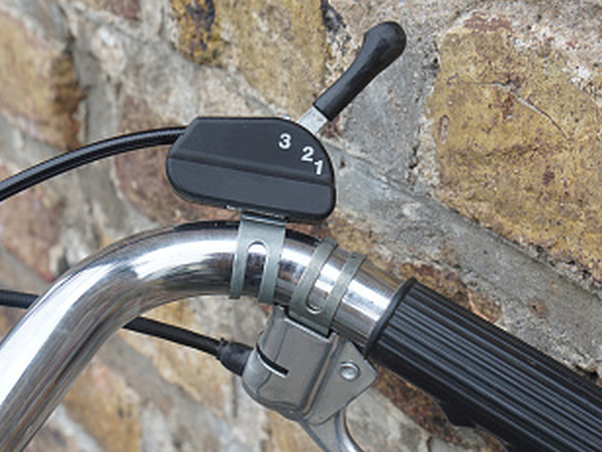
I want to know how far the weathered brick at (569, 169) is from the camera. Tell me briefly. 17.6 inches, roughly.
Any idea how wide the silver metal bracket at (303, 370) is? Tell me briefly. About 1.6 inches.
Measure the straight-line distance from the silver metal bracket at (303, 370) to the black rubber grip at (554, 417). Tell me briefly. 3.3 inches
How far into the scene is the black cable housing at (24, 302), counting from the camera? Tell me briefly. Around 18.5 inches.
